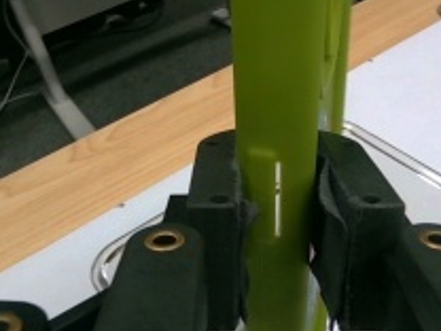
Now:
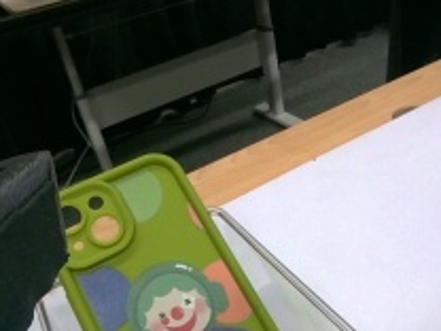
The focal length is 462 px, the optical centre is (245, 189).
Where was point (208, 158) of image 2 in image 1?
[166, 74]
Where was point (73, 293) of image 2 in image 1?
hidden
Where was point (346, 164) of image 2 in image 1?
[412, 66]
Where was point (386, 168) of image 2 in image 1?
out of view
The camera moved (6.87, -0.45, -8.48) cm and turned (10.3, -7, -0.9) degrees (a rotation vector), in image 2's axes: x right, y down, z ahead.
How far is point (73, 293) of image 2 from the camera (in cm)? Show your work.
In image 1: hidden, so can't triangulate
Depth ≈ 20.5 cm
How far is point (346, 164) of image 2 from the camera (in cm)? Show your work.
In image 1: (412, 66)
Lens distortion: small
Corrected for the turn = (412, 66) rotated by (-10.3, 7, 0.9) degrees = (474, 151)
Disparity in x = 474 − 346 = 128 px
Pixels from centre = 474 − 245 = 229 px
Depth = (focal length × move right − pixels from centre × move ahead) / disparity = (462 × 6.87 − 229 × (-8.48)) / 128 = (3173.94 − (-1941.92)) / 128 = 5115.86 / 128 = 40.0 cm
